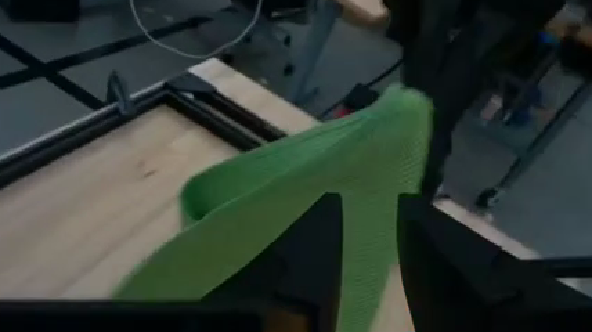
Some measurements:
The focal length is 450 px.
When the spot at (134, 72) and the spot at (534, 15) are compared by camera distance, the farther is the spot at (134, 72).
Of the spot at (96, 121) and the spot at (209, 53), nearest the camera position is the spot at (96, 121).
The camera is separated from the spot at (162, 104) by 2.2 ft.
